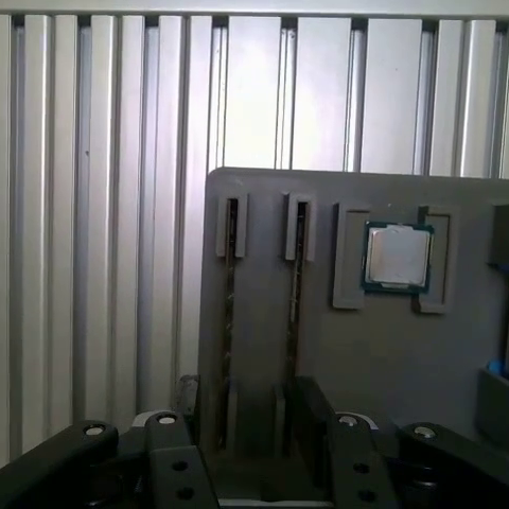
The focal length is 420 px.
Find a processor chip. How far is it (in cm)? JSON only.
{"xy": [398, 248], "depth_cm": 22.0}
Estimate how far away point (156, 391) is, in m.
0.25
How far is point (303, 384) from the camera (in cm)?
14.4
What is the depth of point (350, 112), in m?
0.23
